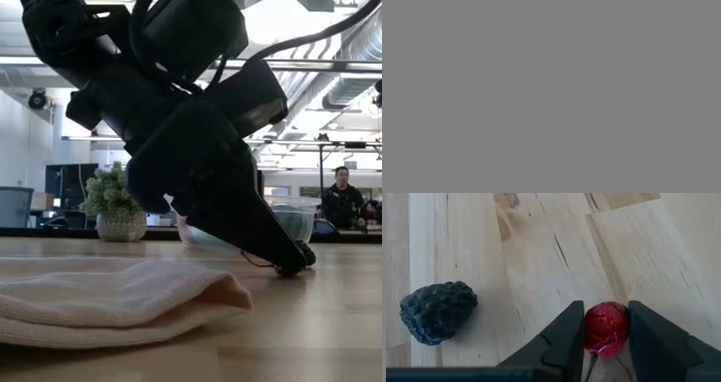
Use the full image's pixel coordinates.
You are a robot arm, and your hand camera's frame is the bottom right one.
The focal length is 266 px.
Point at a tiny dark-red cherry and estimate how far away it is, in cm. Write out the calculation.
Pixel: (606, 324)
Endpoints: (607, 301), (607, 357)
Span in pixels = 357 − 301 = 56 px
Actual span ≈ 2.1 cm
Distance = focal length × actual span ÷ span in pixels = 266 × 2.1 ÷ 56 = 10.0 cm
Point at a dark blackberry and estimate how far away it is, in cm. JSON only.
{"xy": [438, 313], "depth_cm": 9.7}
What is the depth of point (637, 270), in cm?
12.6
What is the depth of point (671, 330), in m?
0.078
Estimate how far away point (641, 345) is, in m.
0.087
